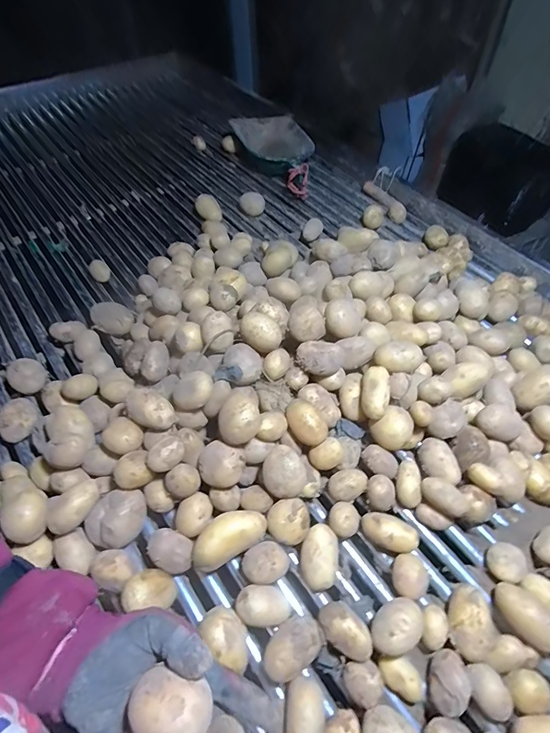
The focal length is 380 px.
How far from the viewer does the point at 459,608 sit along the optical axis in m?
0.416

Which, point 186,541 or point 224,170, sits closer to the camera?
point 186,541

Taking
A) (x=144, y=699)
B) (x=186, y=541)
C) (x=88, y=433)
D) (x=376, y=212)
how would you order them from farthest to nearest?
1. (x=376, y=212)
2. (x=88, y=433)
3. (x=186, y=541)
4. (x=144, y=699)

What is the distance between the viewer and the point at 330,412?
1.691 ft

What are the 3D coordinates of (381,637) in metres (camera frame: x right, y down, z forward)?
(0.109, 0.277, 0.388)

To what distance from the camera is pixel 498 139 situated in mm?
1710

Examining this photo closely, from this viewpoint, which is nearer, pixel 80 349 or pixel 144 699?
pixel 144 699

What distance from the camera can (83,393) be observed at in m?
0.544

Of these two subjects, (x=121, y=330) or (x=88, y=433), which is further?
(x=121, y=330)

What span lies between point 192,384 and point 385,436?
0.258m

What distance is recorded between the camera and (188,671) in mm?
278

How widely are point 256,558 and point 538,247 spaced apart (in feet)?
6.318

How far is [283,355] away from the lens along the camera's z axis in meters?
0.517

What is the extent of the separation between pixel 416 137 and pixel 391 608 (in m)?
2.349

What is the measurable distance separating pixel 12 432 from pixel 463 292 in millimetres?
733

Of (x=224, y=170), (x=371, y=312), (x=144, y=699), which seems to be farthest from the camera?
(x=224, y=170)

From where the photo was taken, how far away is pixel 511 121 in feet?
6.195

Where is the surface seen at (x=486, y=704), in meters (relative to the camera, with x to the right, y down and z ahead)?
(0.207, 0.332, 0.372)

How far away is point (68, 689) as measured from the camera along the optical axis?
29.3 centimetres

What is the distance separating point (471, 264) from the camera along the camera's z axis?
0.812 metres

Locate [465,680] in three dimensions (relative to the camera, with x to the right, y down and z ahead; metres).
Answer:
(0.189, 0.312, 0.376)

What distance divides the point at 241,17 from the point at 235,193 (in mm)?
749

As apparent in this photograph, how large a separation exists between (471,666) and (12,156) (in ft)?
4.394
